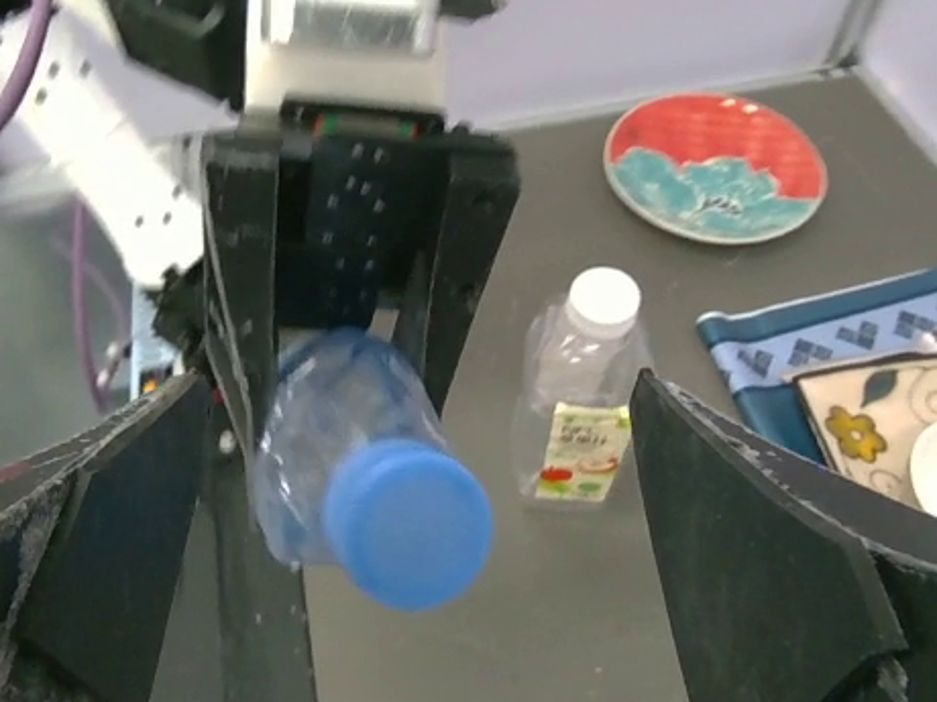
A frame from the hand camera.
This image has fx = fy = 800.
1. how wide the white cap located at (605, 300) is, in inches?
Approximately 1.6 in
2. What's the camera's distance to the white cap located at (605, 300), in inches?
Approximately 17.9 in
